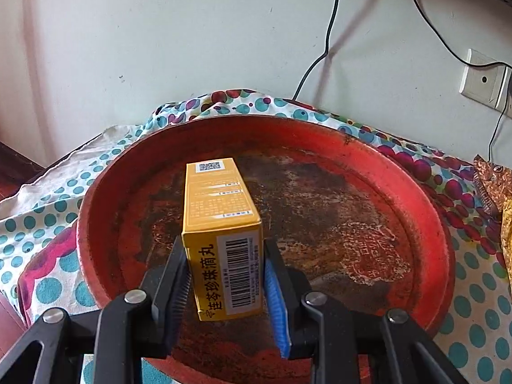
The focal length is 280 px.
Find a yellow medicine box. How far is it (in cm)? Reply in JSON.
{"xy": [221, 222], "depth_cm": 10.0}
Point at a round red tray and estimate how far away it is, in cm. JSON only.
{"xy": [346, 216], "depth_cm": 26.2}
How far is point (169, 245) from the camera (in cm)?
22.3
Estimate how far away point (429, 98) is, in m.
0.380
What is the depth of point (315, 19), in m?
0.410
